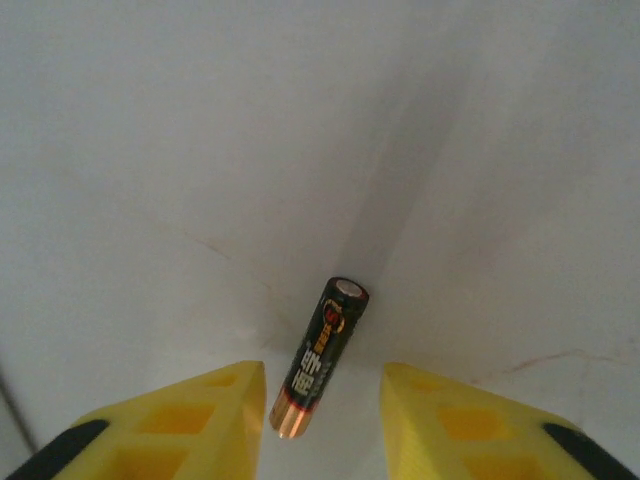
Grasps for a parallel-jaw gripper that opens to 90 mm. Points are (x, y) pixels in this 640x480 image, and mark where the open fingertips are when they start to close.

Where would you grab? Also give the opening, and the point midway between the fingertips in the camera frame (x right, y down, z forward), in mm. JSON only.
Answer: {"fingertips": [[257, 327], [380, 384]], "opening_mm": 33, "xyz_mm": [0, 28, 97]}

